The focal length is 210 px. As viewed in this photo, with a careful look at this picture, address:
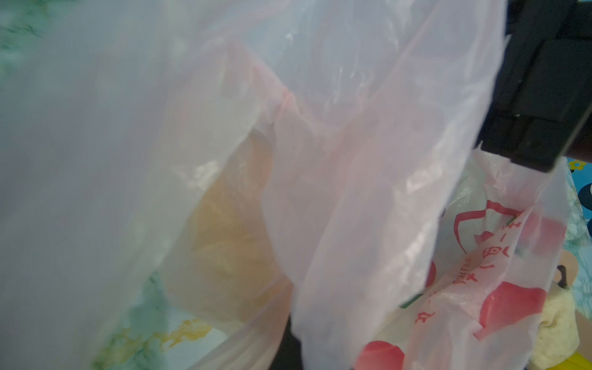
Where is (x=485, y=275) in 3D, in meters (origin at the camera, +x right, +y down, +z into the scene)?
(0.127, 0.068, 0.147)

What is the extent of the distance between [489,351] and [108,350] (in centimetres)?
21.0

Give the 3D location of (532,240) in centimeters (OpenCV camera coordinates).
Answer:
(18.6, 5.2, 16.9)

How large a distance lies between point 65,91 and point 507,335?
11.71 inches

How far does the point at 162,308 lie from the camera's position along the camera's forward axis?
118mm

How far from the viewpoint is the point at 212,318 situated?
12.6 centimetres

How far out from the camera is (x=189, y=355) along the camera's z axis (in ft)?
0.392

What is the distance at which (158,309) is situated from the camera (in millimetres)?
118

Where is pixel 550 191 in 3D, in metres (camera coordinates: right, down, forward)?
(0.229, 0.015, 0.194)

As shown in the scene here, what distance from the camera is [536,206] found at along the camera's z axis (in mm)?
193

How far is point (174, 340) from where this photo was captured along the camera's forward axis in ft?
0.386

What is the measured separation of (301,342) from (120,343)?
0.109m

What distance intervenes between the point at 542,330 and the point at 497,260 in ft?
0.344

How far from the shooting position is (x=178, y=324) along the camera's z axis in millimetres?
120

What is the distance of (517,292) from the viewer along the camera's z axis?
140mm

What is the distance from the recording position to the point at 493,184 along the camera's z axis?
217 millimetres

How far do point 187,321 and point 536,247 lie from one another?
0.846 ft
